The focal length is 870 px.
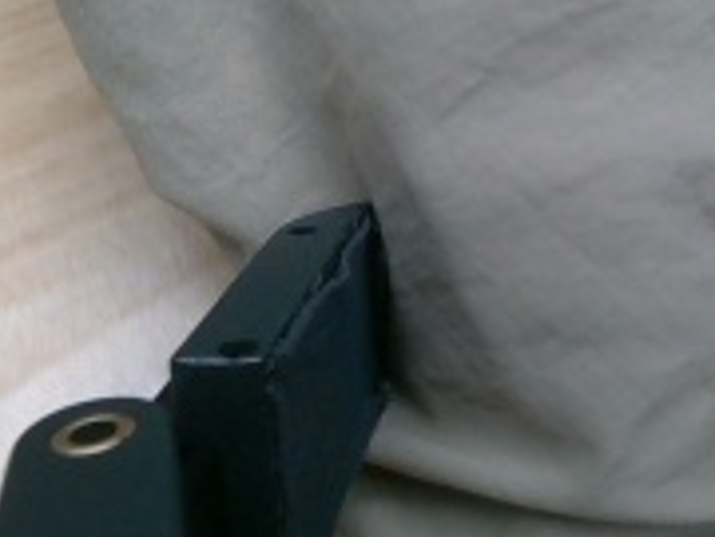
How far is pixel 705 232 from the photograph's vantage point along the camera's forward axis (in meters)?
0.084

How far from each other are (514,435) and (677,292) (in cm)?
2.2

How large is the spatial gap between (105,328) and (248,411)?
63 millimetres

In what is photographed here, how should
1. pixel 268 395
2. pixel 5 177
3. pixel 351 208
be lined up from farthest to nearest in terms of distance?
pixel 5 177
pixel 351 208
pixel 268 395

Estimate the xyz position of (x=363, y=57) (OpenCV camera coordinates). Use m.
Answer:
(0.001, -0.022, 0.092)

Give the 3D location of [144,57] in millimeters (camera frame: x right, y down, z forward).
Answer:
(-24, -25, 105)

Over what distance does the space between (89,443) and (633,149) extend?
2.21 inches

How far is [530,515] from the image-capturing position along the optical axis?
0.090 m

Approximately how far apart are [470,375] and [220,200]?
1.42 inches

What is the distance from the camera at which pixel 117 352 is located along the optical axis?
126 millimetres

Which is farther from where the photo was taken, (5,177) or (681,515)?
(5,177)

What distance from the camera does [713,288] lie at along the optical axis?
8.4 centimetres

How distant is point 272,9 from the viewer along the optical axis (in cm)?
9.9

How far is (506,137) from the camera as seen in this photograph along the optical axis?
3.41 inches

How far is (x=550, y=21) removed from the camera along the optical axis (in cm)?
8.6

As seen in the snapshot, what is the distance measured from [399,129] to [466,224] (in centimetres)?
1.2

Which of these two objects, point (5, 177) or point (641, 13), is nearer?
point (641, 13)

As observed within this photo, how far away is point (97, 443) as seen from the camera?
7.2 centimetres

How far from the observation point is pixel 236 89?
0.102 meters

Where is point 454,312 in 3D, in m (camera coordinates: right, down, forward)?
(0.010, 0.004, 0.089)

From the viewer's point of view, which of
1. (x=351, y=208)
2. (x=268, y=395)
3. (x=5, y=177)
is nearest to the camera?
(x=268, y=395)

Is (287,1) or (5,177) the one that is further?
(5,177)
